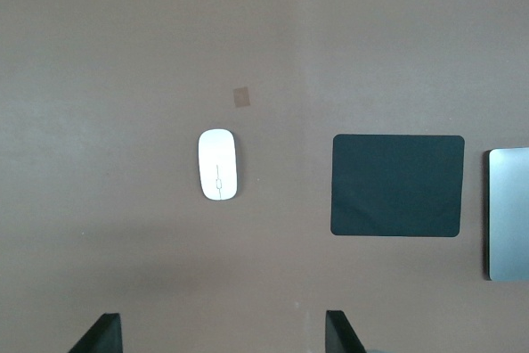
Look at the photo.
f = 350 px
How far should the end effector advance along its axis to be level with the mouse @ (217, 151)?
38.5 centimetres.

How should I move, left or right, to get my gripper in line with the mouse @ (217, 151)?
Left.

